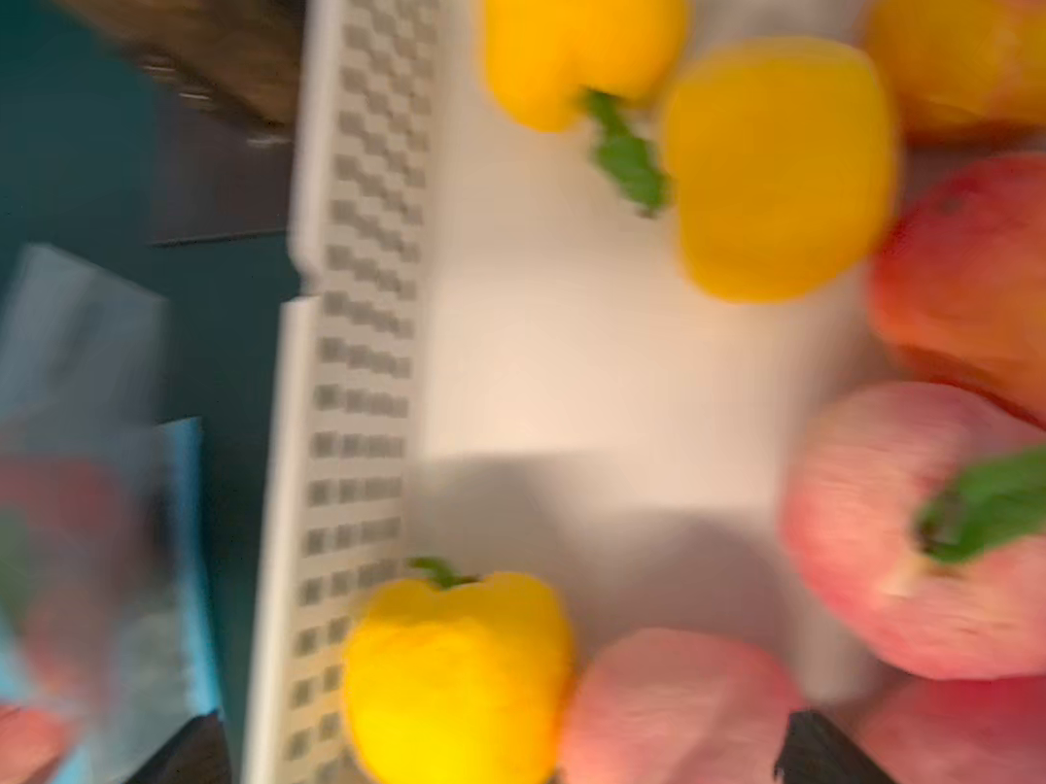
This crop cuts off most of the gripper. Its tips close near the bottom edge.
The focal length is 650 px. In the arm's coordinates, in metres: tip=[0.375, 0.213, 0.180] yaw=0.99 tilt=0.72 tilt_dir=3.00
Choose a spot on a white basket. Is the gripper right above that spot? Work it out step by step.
White basket: pixel (358, 346)
Where the gripper would land: (627, 635)
Error right in the picture ≈ -0.090 m
Error up in the picture ≈ 0.089 m
Picture right, in the arm's axes = (cos(yaw), sin(yaw)) = (cos(0.99), sin(0.99)) = (0.549, 0.836)
Picture up, in the arm's axes = (-sin(yaw), cos(yaw)) = (-0.836, 0.549)
Move = error right * picture right + error up * picture up = -0.090 * (0.549, 0.836) + 0.089 * (-0.836, 0.549) = (-0.124, -0.026) m
Target = tip + move = (0.375, 0.213) + (-0.124, -0.026) = (0.251, 0.187) m
Length of the move = sqrt((-0.124)^2 + (-0.026)^2) = 0.127 m
Lined up (within 0.02 m)? 0.127 >= 0.02, so no
